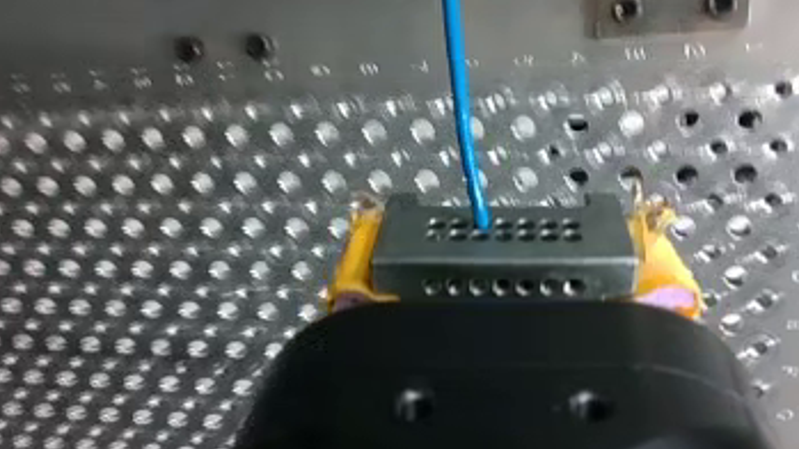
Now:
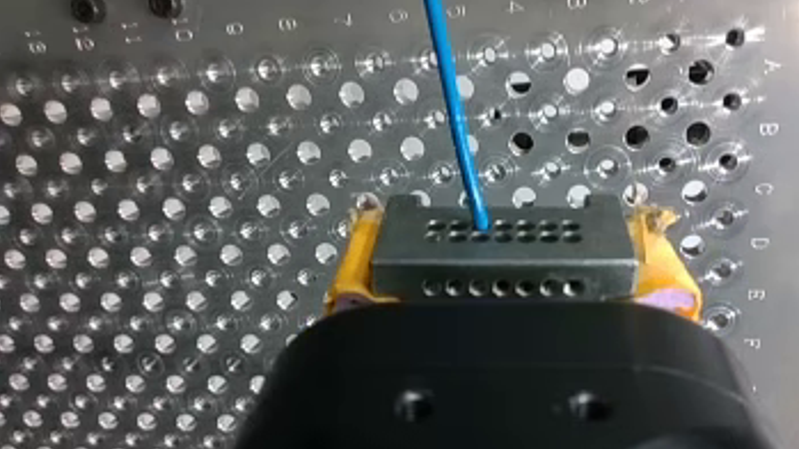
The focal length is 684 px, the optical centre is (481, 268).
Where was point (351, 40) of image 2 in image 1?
[425, 83]
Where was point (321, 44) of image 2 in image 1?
[397, 86]
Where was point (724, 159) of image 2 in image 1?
[769, 198]
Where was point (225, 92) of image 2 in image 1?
[307, 125]
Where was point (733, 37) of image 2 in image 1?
[781, 88]
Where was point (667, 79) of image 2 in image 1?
[717, 123]
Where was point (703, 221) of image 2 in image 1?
[747, 253]
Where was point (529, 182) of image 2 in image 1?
hidden
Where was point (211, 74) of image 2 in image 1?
[296, 109]
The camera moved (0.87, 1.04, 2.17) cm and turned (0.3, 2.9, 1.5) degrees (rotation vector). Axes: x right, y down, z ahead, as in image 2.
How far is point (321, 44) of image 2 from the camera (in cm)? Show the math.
Match in image 1: (397, 86)
Lens distortion: small
Corrected for the turn = (397, 86) rotated by (-0.3, -2.9, -1.5) degrees = (357, 91)
Parallax in y = 91 - 44 = 47 px
Pixels from centre = 91 - 268 = -177 px
Depth = (focal length * move down - pixels from centre * move ahead) / parallax = (684 * 1.04 - (-177) * 2.17) / 47 = (711.36 - (-384.09)) / 47 = 1095.45 / 47 = 23.3 cm
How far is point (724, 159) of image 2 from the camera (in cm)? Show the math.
Match in image 1: (769, 198)
Lens distortion: small
Corrected for the turn = (769, 198) rotated by (-0.3, -2.9, -1.5) degrees = (727, 196)
Parallax in y = 196 - 159 = 37 px
Pixels from centre = 196 - 268 = -72 px
Depth = (focal length * move down - pixels from centre * move ahead) / parallax = (684 * 1.04 - (-72) * 2.17) / 37 = (711.36 - (-156.24)) / 37 = 867.6 / 37 = 23.4 cm
